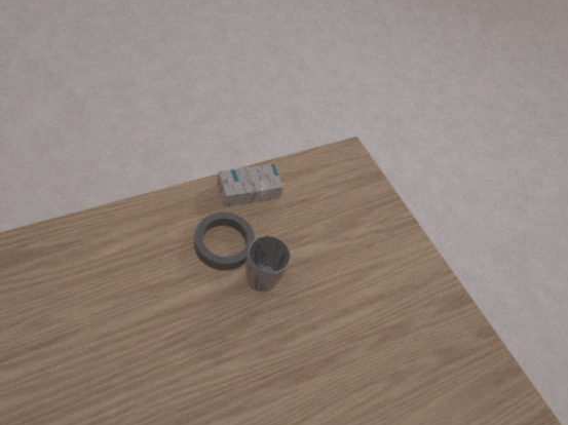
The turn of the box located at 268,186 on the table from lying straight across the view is 18°.
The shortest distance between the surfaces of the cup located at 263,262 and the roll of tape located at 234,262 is 0.8 centimeters.
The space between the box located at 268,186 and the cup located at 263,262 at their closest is 11.8 centimeters.
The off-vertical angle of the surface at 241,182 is 90°.
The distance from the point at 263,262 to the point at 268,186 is 14.4 centimeters.
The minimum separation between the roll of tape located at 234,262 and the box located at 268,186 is 2.6 centimeters.
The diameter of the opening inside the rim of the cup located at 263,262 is 6.4 centimeters.
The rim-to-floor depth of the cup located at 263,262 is 7.8 centimeters.
